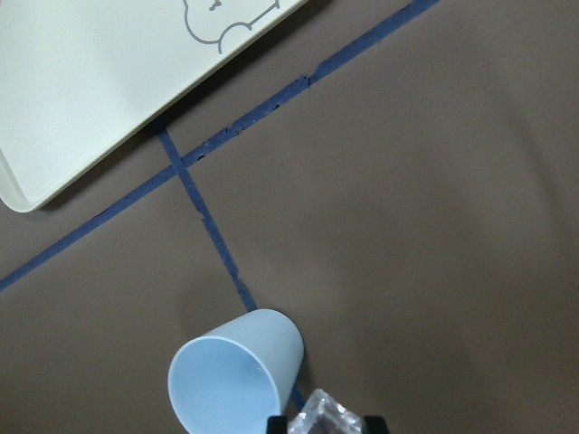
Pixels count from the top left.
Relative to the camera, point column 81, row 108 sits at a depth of fourteen inches.
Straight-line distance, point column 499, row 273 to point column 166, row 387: twelve inches.
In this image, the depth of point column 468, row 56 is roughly ten inches.
